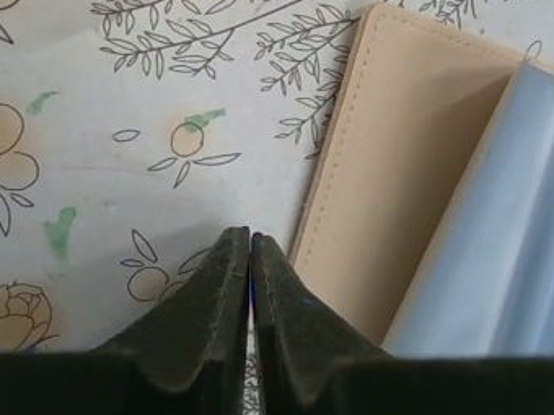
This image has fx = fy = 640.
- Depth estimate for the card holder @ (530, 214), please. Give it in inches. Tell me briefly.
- The card holder @ (530, 214) is at a depth of 7.6 in.
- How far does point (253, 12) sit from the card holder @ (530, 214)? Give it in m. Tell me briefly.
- The actual distance between the card holder @ (530, 214) and point (253, 12) is close to 0.103 m.
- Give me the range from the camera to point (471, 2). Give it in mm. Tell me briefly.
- Measured from the camera, point (471, 2) is 175 mm away.
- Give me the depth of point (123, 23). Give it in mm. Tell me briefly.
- The depth of point (123, 23) is 138 mm.
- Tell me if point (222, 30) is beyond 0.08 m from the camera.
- yep
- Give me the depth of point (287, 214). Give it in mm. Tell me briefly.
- The estimated depth of point (287, 214) from the camera is 167 mm.
